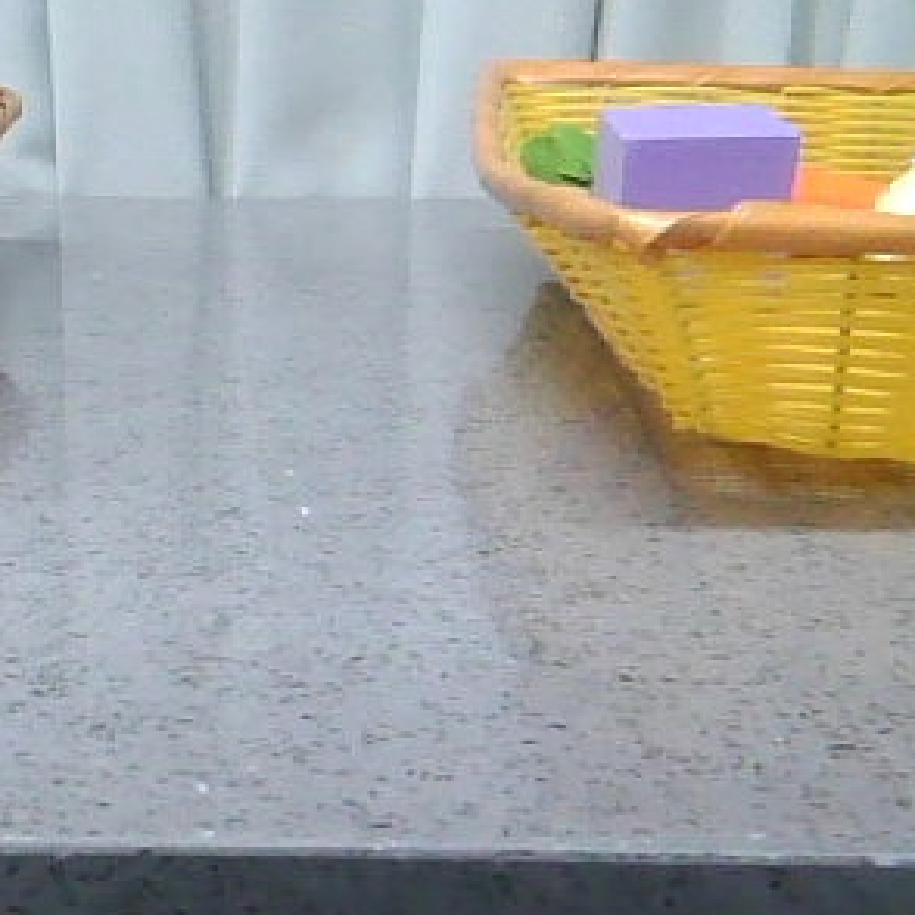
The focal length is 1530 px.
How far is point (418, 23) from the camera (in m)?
0.822
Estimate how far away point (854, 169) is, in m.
0.687
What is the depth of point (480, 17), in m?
0.795
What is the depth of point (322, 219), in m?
0.841
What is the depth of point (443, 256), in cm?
84.4
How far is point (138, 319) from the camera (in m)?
0.855
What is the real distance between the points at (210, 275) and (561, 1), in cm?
23.2
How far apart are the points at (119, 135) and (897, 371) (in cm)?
54.8
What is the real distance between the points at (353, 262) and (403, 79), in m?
0.100
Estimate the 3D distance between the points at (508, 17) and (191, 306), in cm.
22.4
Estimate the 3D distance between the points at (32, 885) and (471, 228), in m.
0.657
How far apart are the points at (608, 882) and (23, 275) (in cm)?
67.5
